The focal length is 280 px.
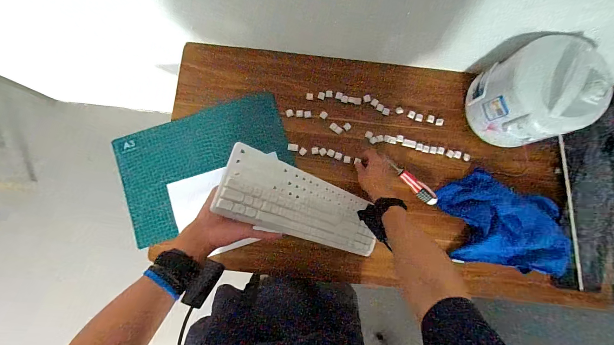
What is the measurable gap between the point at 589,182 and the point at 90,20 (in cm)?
215.6

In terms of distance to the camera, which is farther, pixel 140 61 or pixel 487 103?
pixel 140 61

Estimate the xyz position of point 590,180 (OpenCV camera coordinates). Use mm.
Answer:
(718, 20, 697)

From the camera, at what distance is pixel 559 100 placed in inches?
21.96

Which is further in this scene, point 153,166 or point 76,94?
point 76,94

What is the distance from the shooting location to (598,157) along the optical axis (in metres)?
0.691

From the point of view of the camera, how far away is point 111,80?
1666 mm

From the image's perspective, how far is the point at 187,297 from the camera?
409mm

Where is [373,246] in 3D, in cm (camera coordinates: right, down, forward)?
(16.7, 18.7, 69.4)

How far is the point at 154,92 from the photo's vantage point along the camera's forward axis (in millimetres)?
1912

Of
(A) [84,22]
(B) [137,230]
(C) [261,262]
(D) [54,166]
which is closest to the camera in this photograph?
(C) [261,262]

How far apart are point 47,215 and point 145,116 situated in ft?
2.642

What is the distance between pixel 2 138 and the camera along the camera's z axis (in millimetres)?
1470

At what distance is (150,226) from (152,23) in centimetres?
144.9

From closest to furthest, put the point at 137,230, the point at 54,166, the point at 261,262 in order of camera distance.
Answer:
the point at 261,262 → the point at 137,230 → the point at 54,166

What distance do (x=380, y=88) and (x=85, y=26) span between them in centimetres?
162.1

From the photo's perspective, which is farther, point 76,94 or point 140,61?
point 140,61

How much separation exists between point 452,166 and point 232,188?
1.995 feet

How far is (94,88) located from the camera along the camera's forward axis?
163.0cm

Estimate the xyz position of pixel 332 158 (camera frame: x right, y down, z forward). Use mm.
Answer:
(68, -38, 737)

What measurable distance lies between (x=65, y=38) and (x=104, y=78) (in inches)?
10.25

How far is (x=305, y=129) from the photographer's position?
0.748m

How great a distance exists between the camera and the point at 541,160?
71.9 cm
